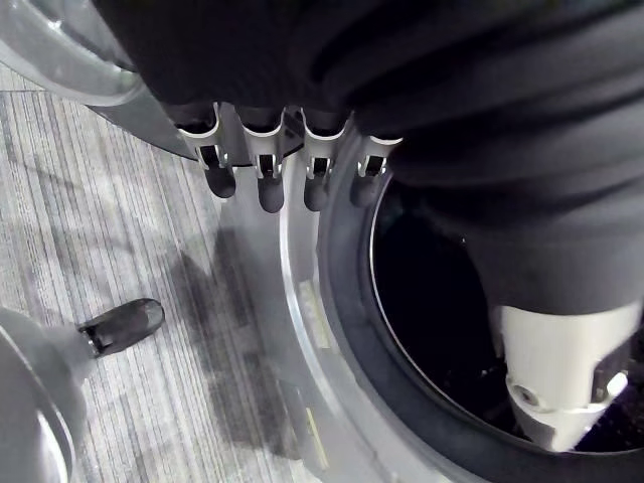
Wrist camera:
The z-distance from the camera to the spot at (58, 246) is 53 cm.
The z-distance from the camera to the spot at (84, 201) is 55 cm.
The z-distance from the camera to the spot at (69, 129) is 57 cm.
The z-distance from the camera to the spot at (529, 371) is 12 cm.
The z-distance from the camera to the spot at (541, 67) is 5 cm.
